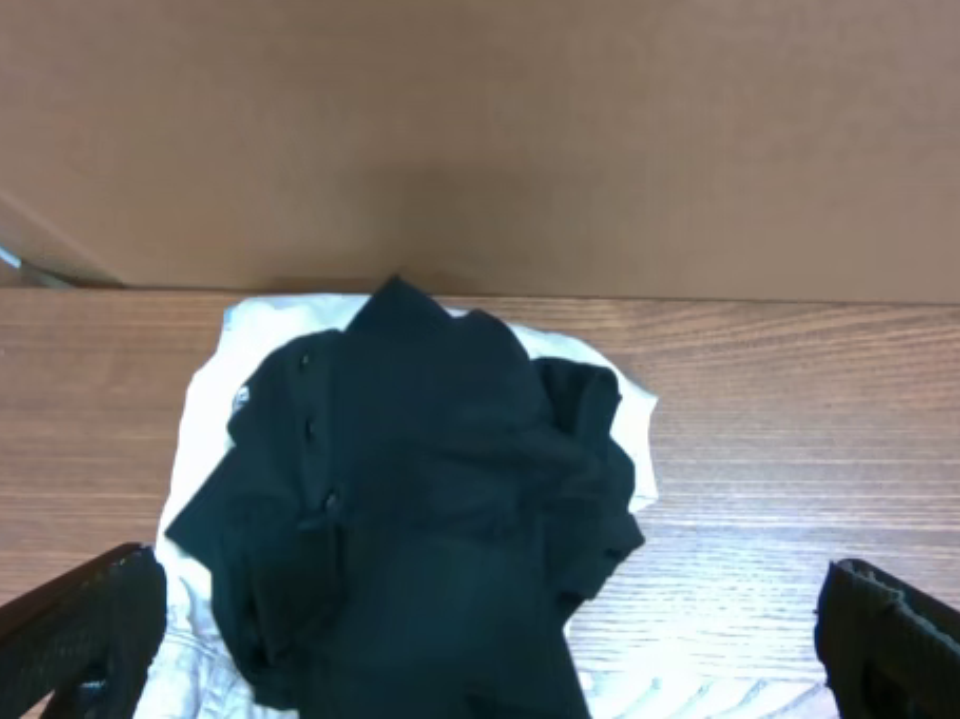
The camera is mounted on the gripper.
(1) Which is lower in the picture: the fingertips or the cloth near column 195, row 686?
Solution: the cloth near column 195, row 686
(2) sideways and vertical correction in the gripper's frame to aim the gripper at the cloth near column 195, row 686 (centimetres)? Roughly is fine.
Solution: left: 14, then down: 22
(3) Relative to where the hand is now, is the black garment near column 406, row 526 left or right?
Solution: left
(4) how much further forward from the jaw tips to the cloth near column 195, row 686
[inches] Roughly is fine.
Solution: 6
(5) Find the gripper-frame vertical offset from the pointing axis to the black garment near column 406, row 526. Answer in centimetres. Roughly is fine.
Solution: down: 14
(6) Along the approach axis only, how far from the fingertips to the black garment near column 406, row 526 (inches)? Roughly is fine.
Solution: 7
